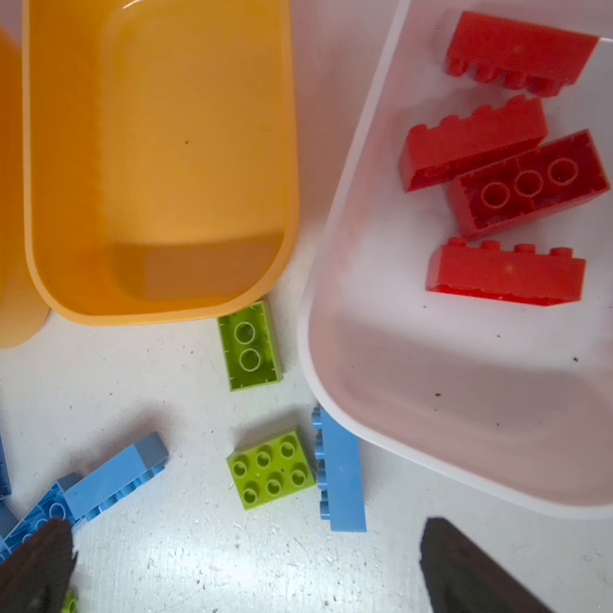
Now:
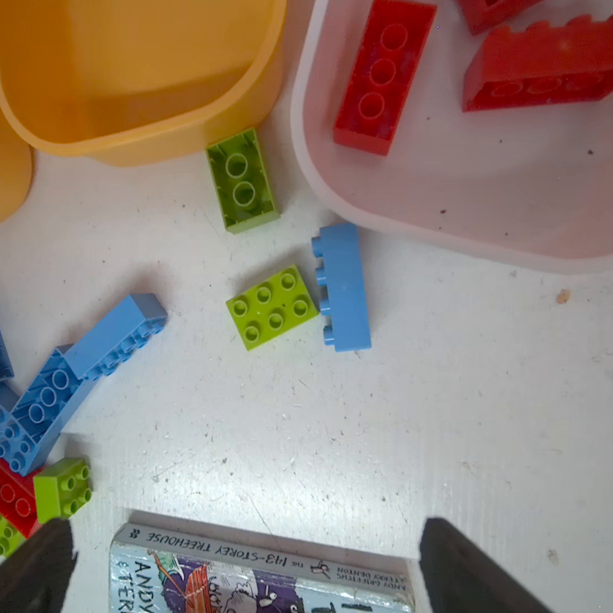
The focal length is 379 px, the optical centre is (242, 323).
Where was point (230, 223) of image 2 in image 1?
[235, 386]
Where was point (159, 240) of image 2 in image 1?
[166, 381]
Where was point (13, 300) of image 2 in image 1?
[18, 418]
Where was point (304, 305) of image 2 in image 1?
[302, 474]
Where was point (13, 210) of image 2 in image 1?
[29, 337]
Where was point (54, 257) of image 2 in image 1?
[63, 383]
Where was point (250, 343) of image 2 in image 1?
[248, 504]
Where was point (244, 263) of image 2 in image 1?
[246, 415]
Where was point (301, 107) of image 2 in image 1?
[307, 320]
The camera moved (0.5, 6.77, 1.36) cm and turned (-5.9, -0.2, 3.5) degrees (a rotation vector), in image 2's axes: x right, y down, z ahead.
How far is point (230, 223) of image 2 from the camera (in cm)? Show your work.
Same point in image 1: (235, 386)
Lens distortion: small, but non-square pixels can throw off triangulation
Depth by eye: about 22.7 cm
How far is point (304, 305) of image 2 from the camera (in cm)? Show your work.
Same point in image 1: (302, 474)
Lens distortion: small, but non-square pixels can throw off triangulation
Depth by eye: about 21.9 cm
